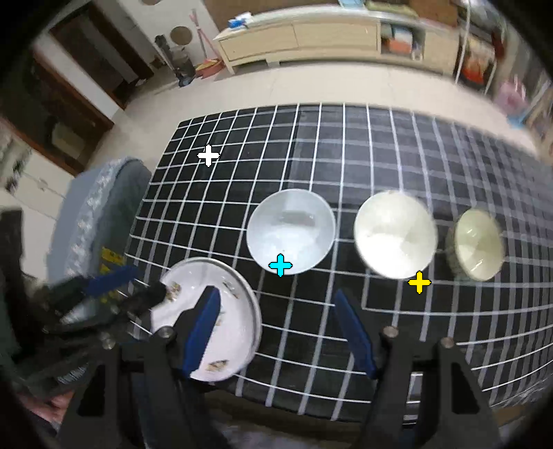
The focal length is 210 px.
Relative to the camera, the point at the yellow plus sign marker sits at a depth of 24.7 centimeters.
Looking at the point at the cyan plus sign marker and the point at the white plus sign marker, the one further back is the point at the white plus sign marker.
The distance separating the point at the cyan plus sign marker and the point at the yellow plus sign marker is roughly 20.2 centimeters.
